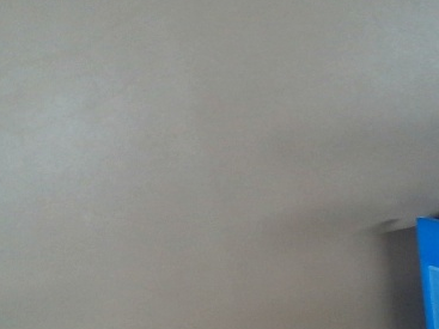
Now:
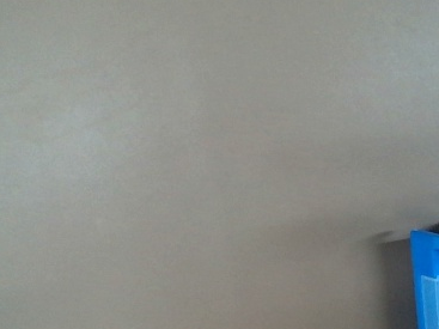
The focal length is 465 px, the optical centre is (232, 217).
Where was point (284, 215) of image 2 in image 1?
[281, 205]
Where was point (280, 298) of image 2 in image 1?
[279, 292]
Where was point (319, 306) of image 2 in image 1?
[321, 300]
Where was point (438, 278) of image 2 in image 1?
out of view
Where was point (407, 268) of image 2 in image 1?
[413, 258]
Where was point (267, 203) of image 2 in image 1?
[263, 193]
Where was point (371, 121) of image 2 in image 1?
[372, 102]
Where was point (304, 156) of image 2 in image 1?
[301, 141]
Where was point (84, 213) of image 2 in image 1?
[70, 208]
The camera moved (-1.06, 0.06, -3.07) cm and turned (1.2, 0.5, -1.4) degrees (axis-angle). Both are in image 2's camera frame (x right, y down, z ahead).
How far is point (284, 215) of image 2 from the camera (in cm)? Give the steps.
In image 1: (281, 205)
Lens distortion: small
Corrected for the turn = (281, 205) rotated by (-1.2, -0.5, 1.4) degrees = (277, 216)
Disparity in x = 277 − 284 = -7 px, too small to triangulate
Depth by eye ≈ 54.8 cm
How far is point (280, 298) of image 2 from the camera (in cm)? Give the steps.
In image 1: (279, 292)
Lens distortion: small
Corrected for the turn = (279, 292) rotated by (-1.2, -0.5, 1.4) degrees = (273, 303)
Disparity in x = 273 − 280 = -7 px, too small to triangulate
Depth by eye ≈ 56.3 cm
